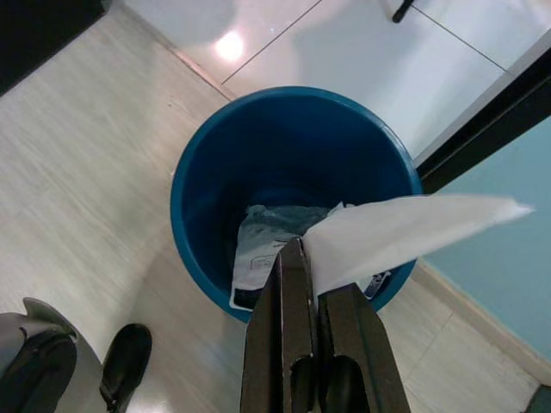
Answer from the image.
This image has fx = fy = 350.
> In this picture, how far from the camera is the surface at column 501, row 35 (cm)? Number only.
85.9
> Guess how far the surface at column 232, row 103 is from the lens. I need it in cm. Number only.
43.0
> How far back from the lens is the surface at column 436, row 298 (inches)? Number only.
26.5
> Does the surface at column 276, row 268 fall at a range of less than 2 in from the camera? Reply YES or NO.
NO
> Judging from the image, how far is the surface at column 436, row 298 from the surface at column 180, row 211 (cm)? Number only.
53.0
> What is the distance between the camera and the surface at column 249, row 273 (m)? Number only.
0.451
